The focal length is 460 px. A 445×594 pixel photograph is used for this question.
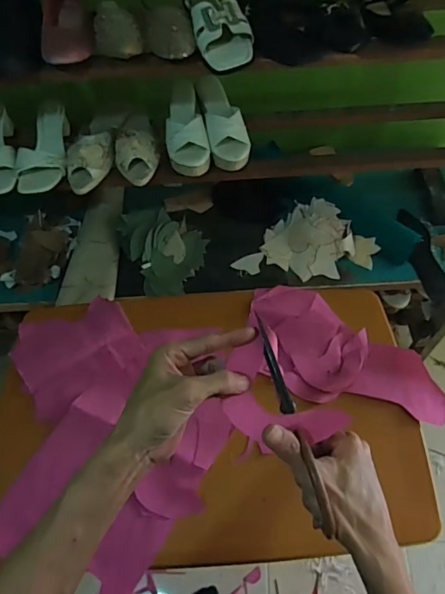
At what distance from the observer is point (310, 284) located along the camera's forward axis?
110.4 cm

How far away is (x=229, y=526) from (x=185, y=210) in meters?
0.768

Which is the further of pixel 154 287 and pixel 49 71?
pixel 154 287

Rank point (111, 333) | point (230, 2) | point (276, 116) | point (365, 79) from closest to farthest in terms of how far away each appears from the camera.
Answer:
point (230, 2)
point (111, 333)
point (276, 116)
point (365, 79)

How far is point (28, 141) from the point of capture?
101.9cm

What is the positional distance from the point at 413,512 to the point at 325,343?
31.8 cm

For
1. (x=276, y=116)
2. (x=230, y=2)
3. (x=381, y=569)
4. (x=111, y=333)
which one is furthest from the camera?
(x=276, y=116)

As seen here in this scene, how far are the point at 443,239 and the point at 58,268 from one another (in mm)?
971

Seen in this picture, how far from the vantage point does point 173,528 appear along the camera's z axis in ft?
2.353

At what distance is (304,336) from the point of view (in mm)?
889

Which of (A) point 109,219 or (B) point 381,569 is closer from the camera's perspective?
(B) point 381,569

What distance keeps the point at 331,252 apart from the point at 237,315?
31.1 centimetres

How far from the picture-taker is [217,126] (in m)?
0.919

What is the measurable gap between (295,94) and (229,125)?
39.9cm

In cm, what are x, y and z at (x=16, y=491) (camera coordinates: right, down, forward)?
(-34.0, 32.0, 75.4)

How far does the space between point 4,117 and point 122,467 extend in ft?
2.931

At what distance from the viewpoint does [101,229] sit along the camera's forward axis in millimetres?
1100

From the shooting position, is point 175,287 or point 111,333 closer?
point 111,333

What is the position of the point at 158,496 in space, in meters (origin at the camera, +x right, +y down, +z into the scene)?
(-0.106, 0.330, 0.756)

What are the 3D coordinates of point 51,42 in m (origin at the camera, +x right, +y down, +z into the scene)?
(-0.268, -0.399, 0.715)

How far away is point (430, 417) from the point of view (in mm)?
816

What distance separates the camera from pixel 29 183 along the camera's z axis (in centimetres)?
93.1

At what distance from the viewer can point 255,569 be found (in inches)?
52.55
